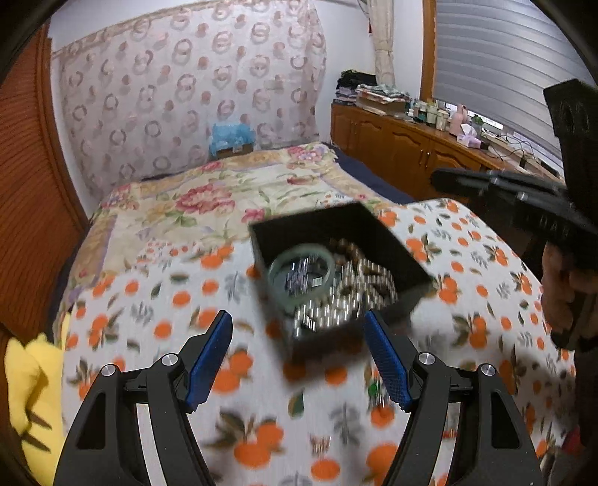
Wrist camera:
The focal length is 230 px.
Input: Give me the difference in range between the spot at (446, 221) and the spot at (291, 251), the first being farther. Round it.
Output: The spot at (446, 221) is farther by 8 cm.
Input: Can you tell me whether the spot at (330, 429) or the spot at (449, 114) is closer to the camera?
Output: The spot at (330, 429) sits closer.
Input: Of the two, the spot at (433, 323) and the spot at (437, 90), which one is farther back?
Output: The spot at (437, 90).
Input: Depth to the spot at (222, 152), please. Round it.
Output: I'd estimate 159 cm.
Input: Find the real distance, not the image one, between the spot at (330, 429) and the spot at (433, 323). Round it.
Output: They're about 14 cm apart.
